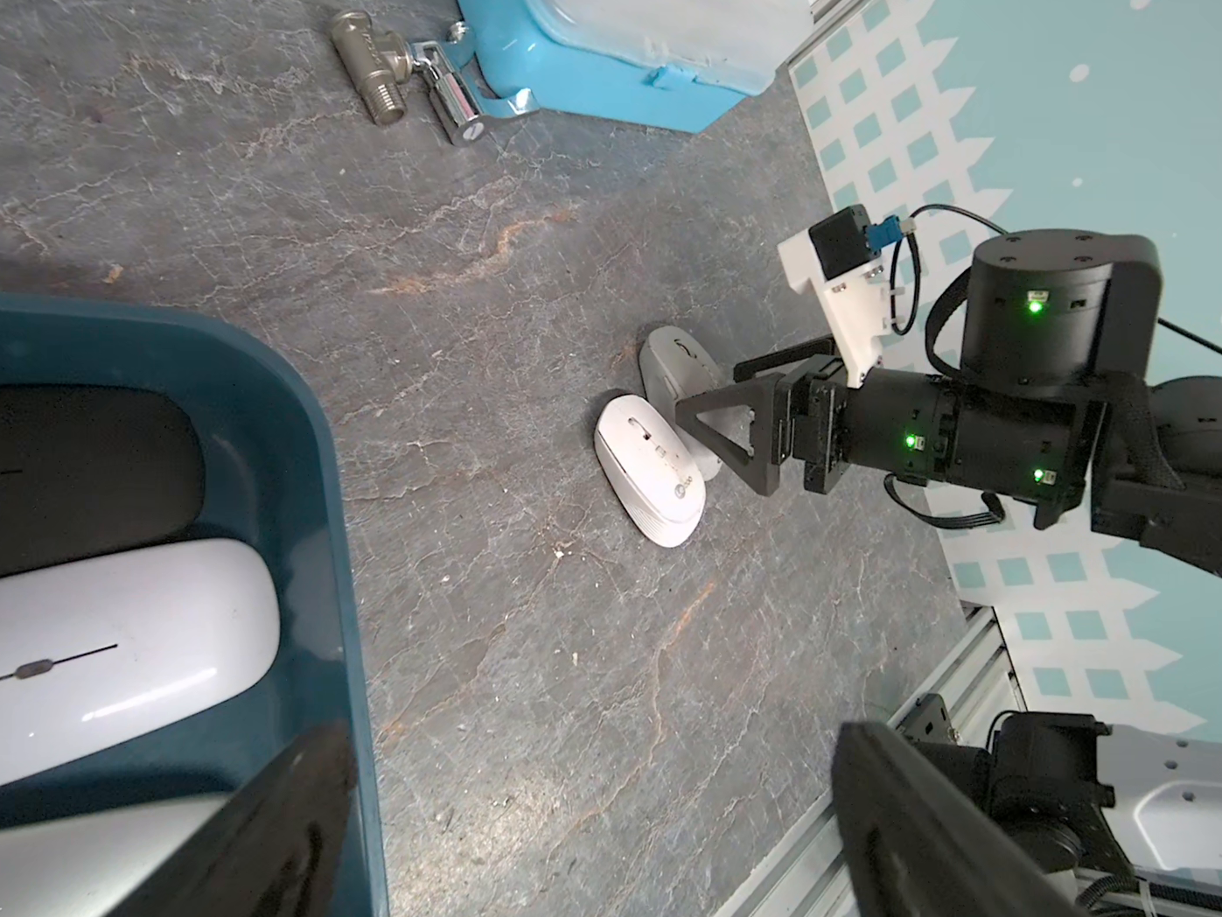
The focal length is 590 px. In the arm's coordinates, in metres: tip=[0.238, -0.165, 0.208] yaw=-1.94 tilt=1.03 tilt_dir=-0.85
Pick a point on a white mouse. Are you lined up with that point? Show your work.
White mouse: pixel (24, 670)
Going straight down, the gripper lands at: (290, 721)
Gap right in the picture ≈ -0.086 m
Gap up in the picture ≈ 0.016 m
Picture right, in the arm's axes = (cos(yaw), sin(yaw)) = (cos(-1.94), sin(-1.94)) = (-0.361, -0.933)
Picture up, in the arm's axes = (-sin(yaw), cos(yaw)) = (0.933, -0.361)
Move = gap right * picture right + gap up * picture up = -0.086 * (-0.361, -0.933) + 0.016 * (0.933, -0.361) = (0.046, 0.074) m
New position = tip + move = (0.238, -0.165) + (0.046, 0.074) = (0.284, -0.091) m
Distance to move = sqrt(0.046^2 + 0.074^2) = 0.087 m
Lined up (within 0.02 m)? 0.087 >= 0.02, so no
